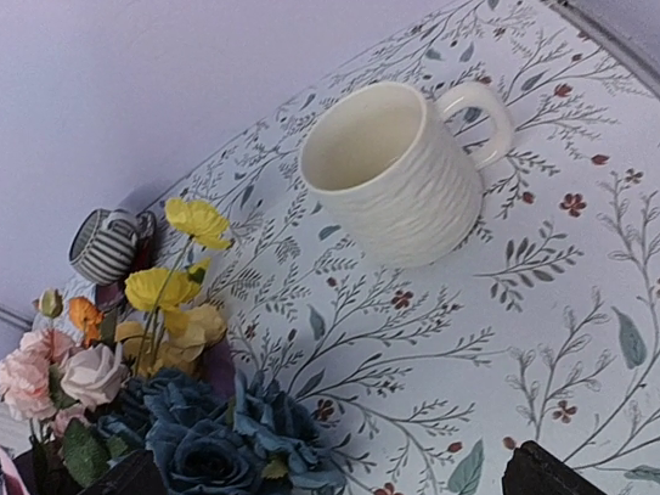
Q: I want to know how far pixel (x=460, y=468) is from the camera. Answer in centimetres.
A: 19.2 centimetres.
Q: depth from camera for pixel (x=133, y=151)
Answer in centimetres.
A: 52.4 centimetres.
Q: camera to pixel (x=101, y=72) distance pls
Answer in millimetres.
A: 424 millimetres.
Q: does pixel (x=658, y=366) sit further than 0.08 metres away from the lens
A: Yes.
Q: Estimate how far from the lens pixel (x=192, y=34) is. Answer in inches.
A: 16.2 inches.
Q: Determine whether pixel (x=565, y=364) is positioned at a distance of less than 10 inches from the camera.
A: Yes.
